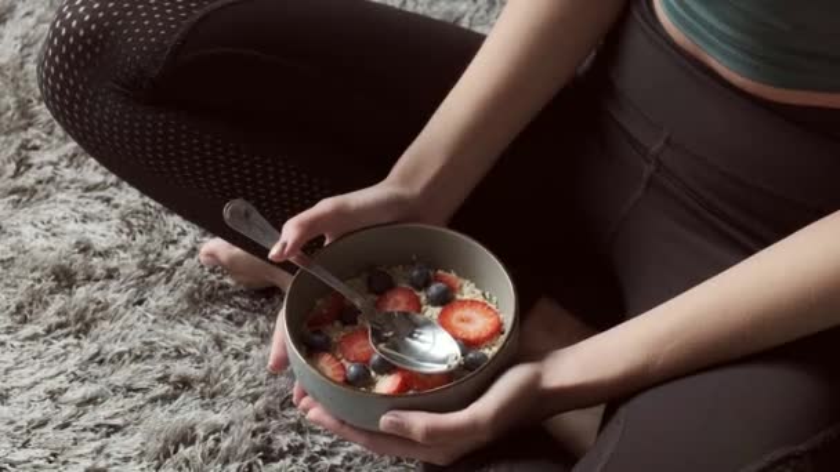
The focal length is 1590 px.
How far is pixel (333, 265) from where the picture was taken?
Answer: about 1025 millimeters
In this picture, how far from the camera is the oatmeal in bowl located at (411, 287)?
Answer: about 1029 millimeters
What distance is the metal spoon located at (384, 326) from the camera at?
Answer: about 997 millimeters
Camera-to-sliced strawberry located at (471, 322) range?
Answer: about 995 millimeters
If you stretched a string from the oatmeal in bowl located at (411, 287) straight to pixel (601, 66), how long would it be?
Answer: about 207 millimeters
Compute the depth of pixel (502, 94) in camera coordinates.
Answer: about 1071 millimeters
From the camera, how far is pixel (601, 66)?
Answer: about 1087 millimeters
